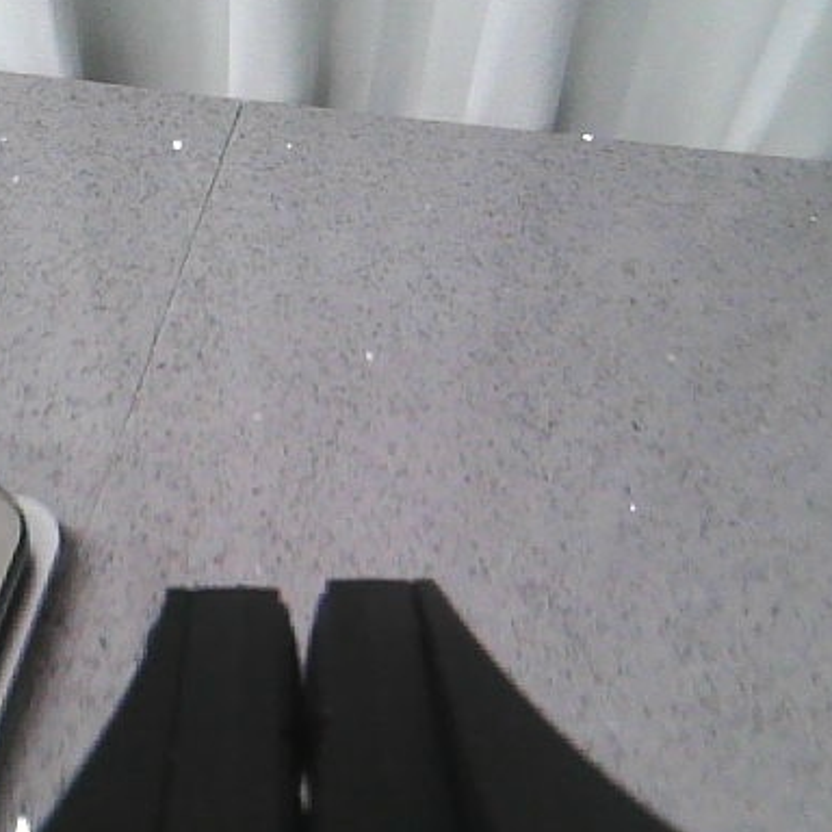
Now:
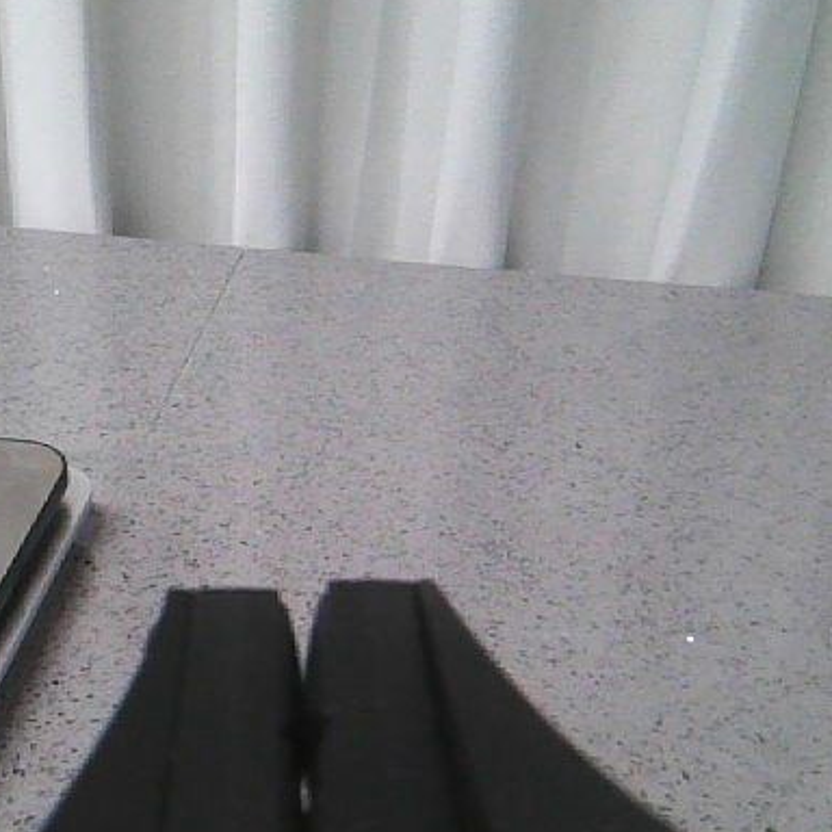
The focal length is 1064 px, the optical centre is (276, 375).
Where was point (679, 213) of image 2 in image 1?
[775, 68]
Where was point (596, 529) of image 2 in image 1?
[654, 562]
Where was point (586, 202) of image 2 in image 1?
[660, 45]
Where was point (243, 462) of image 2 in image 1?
[241, 459]
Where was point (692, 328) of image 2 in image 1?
[776, 228]
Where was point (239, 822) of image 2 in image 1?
on the gripper
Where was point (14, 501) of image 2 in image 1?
out of view
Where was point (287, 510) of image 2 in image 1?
[291, 536]
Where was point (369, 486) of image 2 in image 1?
[388, 496]
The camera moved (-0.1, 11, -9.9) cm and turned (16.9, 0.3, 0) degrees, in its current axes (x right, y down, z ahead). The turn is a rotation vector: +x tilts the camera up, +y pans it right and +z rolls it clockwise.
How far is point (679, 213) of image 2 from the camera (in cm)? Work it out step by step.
Same point in image 1: (775, 68)
Lens distortion: small
Without the rotation = (775, 68) rotated by (-16.9, -0.3, 0) degrees = (749, 390)
Parallax in y = 390 - 213 = 177 px
Pixels from centre = 390 - 375 = 15 px
Depth = (focal length * move down - pixels from centre * move ahead) / parallax = (1064 * 11 - 15 * (-9.9)) / 177 = (11704 - (-148.5)) / 177 = 11852.5 / 177 = 67.0 cm
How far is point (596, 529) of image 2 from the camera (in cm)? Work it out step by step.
Same point in image 1: (654, 562)
Lens distortion: small
Without the rotation = (654, 562) rotated by (-16.9, -0.3, 0) degrees = (687, 913)
Parallax in y = 913 - 529 = 384 px
Pixels from centre = 913 - 375 = 538 px
Depth = (focal length * move down - pixels from centre * move ahead) / parallax = (1064 * 11 - 538 * (-9.9)) / 384 = (11704 - (-5326.2)) / 384 = 17030.2 / 384 = 44.3 cm
